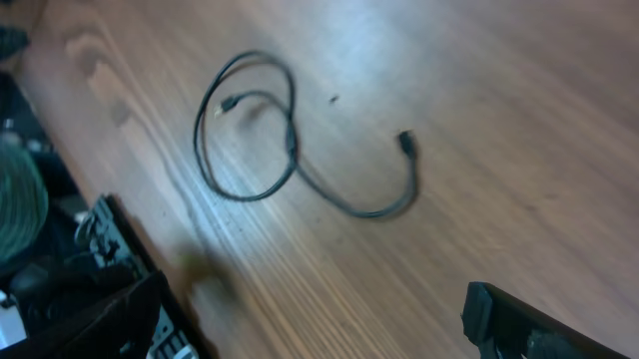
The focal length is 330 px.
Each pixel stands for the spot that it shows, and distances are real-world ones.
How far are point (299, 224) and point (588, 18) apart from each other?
33.5 centimetres

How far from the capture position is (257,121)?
0.409m

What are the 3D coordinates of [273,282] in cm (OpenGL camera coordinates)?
(-5.3, -12.7, -39.5)

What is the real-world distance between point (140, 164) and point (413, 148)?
0.406 m

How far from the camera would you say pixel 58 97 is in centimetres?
59.0

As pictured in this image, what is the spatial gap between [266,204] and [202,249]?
0.121 metres

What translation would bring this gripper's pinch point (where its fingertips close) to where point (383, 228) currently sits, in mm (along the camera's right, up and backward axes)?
(72, -18, -247)

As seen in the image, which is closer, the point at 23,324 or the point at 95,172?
the point at 23,324

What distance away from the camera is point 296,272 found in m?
0.383

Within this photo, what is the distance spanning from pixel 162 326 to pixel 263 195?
225mm

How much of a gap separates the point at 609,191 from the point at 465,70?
0.159 metres

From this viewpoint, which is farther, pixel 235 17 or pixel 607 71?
pixel 235 17

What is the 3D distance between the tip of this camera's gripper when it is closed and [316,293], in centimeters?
29.4

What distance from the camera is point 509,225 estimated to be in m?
0.295

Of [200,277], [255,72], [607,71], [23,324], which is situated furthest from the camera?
[200,277]

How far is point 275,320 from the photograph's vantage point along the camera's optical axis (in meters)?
0.393

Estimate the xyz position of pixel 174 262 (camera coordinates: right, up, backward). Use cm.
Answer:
(-20.3, -12.1, -46.3)

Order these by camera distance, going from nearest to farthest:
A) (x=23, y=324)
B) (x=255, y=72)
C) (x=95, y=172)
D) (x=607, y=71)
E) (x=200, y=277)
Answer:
(x=607, y=71), (x=23, y=324), (x=255, y=72), (x=200, y=277), (x=95, y=172)

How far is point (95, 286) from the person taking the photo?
37.4cm

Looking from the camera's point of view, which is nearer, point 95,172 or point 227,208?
point 227,208

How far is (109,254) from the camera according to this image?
47.9 centimetres

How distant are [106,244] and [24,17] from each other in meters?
0.496

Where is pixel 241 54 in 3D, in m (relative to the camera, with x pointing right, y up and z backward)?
(-0.098, 0.162, -0.421)

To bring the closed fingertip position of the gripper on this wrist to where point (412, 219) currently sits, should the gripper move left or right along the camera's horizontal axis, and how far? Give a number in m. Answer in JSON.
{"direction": "right", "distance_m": 0.099}

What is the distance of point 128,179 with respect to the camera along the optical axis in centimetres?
50.7

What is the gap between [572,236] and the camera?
0.904 ft

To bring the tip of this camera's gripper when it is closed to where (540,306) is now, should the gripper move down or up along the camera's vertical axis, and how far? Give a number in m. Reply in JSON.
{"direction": "down", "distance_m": 0.079}
